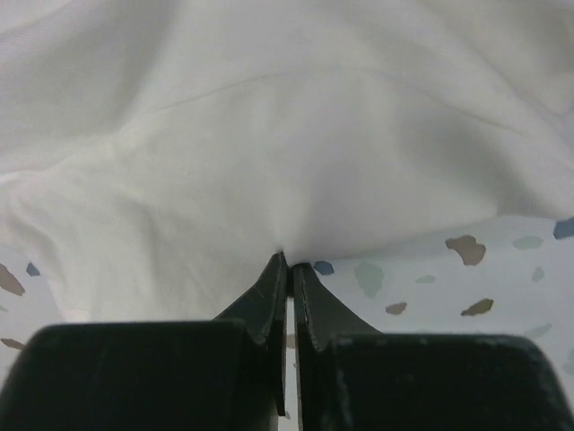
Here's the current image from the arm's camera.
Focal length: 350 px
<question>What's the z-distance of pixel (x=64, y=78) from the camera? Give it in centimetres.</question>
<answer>12.0 centimetres</answer>
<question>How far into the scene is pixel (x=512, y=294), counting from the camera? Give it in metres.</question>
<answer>0.159 metres</answer>
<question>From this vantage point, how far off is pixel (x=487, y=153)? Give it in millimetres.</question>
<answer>124 millimetres</answer>
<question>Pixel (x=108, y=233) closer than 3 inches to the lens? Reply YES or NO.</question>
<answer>NO</answer>
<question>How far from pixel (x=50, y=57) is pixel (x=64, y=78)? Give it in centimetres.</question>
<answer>0.7 centimetres</answer>
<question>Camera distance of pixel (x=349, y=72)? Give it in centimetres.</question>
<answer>11.5 centimetres</answer>
